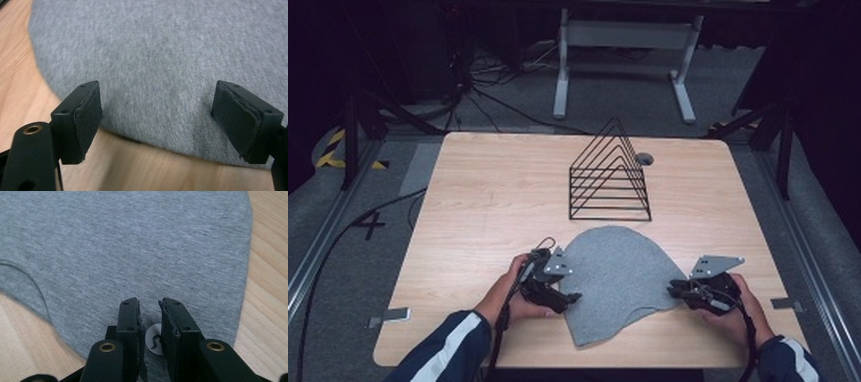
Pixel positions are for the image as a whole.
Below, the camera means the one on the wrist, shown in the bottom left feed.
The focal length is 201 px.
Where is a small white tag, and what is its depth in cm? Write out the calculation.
Location: (153, 340)
Opposite edges: (153, 325), (154, 354)
Apparent size = √((154 - 153)² + (354 - 325)²) = 29 px
Actual size ≈ 1.3 cm
Distance = focal length · actual size / apparent size = 201 · 1.3 / 29 = 9.0 cm
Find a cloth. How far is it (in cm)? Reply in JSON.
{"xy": [99, 246], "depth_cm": 13.0}
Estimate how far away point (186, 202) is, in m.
0.151
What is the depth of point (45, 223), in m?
0.131
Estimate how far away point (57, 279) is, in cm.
10.7
